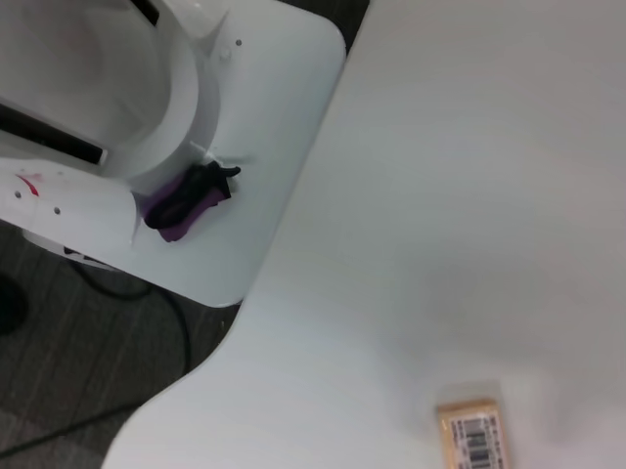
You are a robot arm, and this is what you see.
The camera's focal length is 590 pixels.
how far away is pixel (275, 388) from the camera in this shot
About 228mm.

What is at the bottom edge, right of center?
It is a small tan block-like item with a barcode label on it.

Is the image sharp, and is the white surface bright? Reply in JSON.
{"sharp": false, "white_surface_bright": true}

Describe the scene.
A wrist or hand-held camera looks down at a smooth white surface with a small tan item bearing a barcode label near the bottom edge. At the upper left is a white device with a black and purple part attached. Below it, a dark floor with a black cable is visible.

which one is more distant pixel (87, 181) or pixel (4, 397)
Pixel (4, 397).

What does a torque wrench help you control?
It helps you control how tightly a bolt or nut is turned.

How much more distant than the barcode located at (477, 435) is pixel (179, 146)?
About 459mm.

